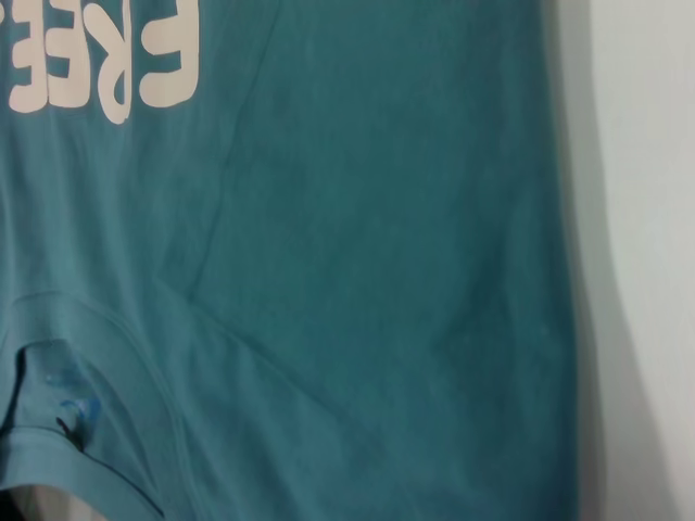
The actual distance between the spot at (x=129, y=241) and the spot at (x=57, y=210) is close to 0.06 metres.
The actual distance between the spot at (x=176, y=452) and the spot at (x=610, y=357) is close to 0.18 metres.
The actual distance between the spot at (x=136, y=25) and the spot at (x=402, y=175) is close to 0.14 metres.
Comparing the spot at (x=610, y=357) and the spot at (x=402, y=175), the more distant object is the spot at (x=402, y=175).
The range from the camera to the spot at (x=425, y=126) is 0.19 metres.
Checking the spot at (x=57, y=210) against the spot at (x=136, y=25), the farther from the camera turns out to be the spot at (x=57, y=210).
The depth of the spot at (x=129, y=241) is 0.28 metres.
